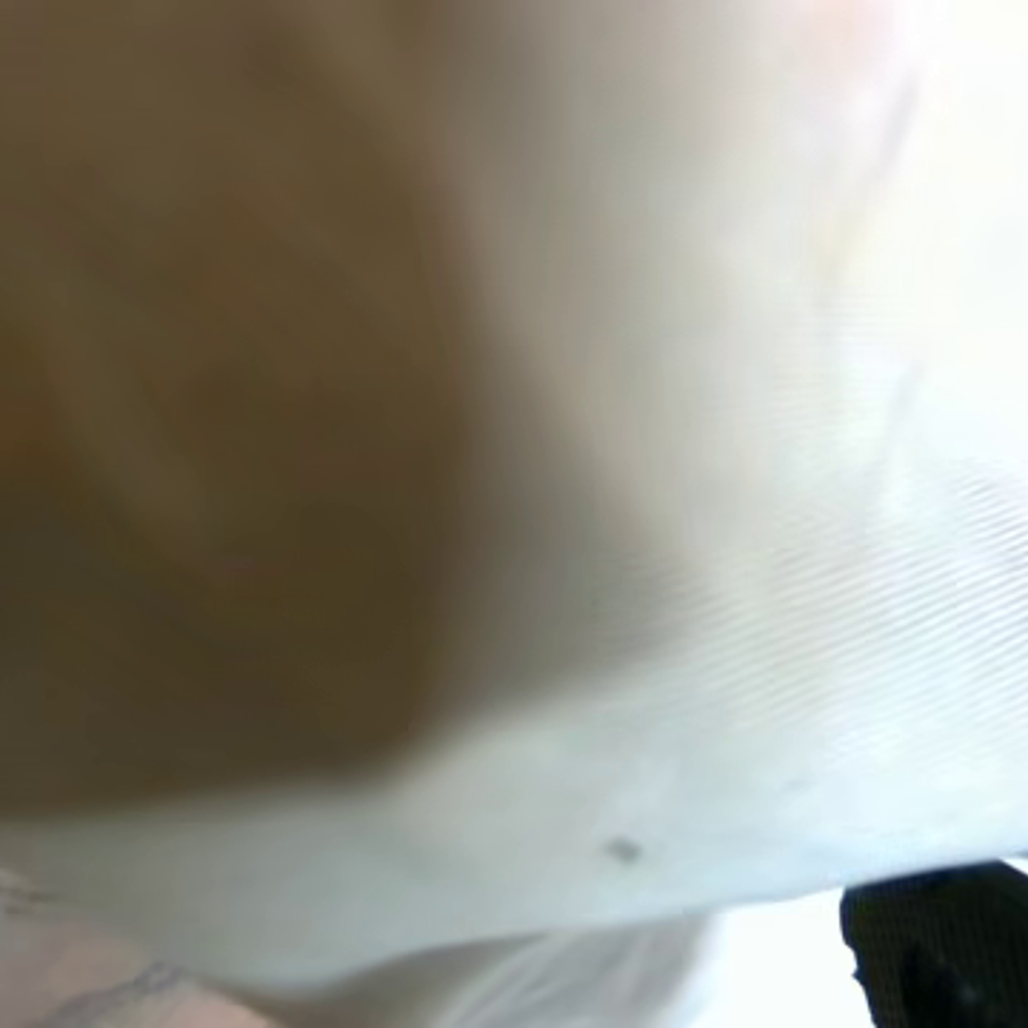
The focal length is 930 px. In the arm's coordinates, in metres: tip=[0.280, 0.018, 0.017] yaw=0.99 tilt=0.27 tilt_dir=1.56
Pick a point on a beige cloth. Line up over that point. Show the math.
Beige cloth: at (486, 469)
Spot straight below the gripper: (356, 708)
Offset right in the picture ≈ 0.017 m
Offset up in the picture ≈ 0.031 m
Picture right, in the arm's axes = (cos(yaw), sin(yaw)) = (cos(0.99), sin(0.99)) = (0.549, 0.836)
Picture up, in the arm's axes = (-sin(yaw), cos(yaw)) = (-0.836, 0.549)
Move = offset right · picture right + offset up · picture up = 0.017 · (0.549, 0.836) + 0.031 · (-0.836, 0.549) = (-0.017, 0.031) m
New position = tip + move = (0.280, 0.018) + (-0.017, 0.031) = (0.263, 0.049) m
Distance to move = √((-0.017)² + 0.031²) = 0.035 m
Lined up before moving (within 0.02 m)? 0.035 ≥ 0.02, so no
